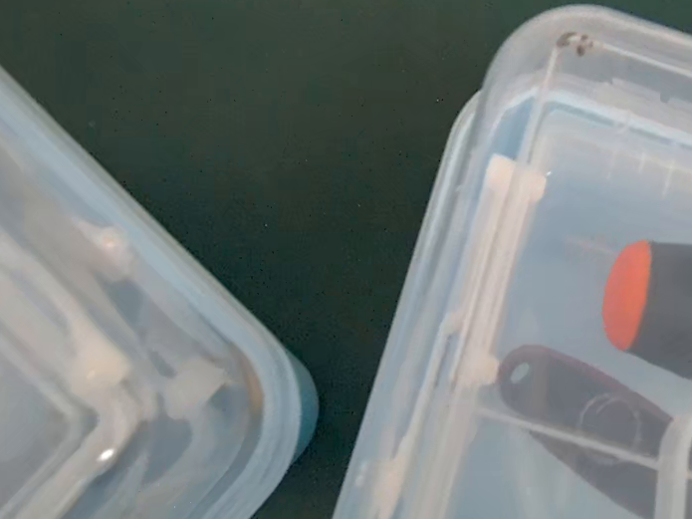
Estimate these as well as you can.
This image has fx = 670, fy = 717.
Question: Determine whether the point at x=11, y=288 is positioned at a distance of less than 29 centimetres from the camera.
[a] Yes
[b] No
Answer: a

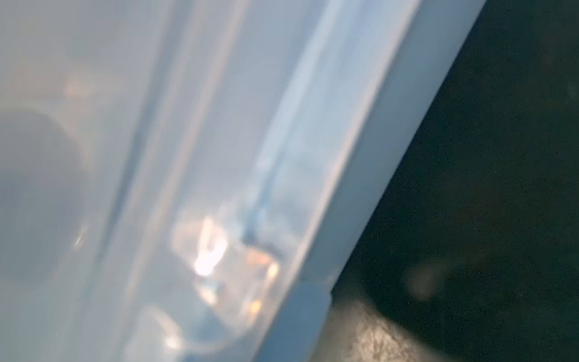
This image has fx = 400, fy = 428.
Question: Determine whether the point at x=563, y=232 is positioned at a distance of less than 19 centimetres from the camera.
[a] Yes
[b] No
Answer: a

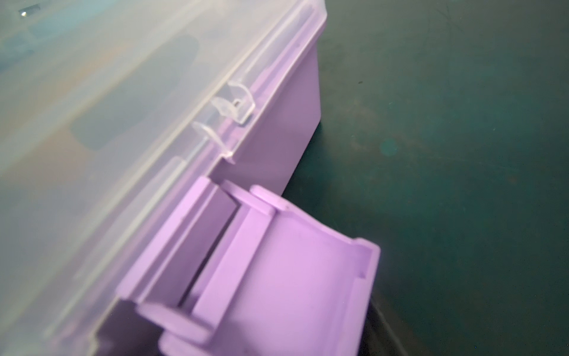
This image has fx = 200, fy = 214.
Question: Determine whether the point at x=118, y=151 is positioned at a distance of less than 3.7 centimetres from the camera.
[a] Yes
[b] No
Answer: b

